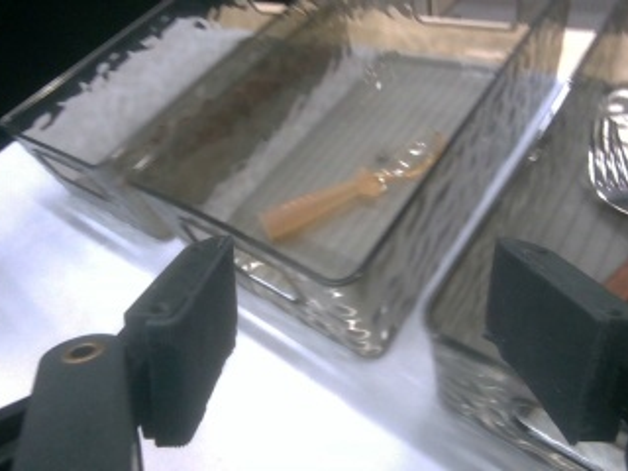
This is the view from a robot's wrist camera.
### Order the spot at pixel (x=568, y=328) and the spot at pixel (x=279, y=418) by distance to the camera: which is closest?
The spot at pixel (x=568, y=328).

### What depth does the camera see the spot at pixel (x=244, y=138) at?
Roughly 30.0 cm from the viewpoint.

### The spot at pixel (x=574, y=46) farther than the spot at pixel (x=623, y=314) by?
Around 23.1 cm deeper.

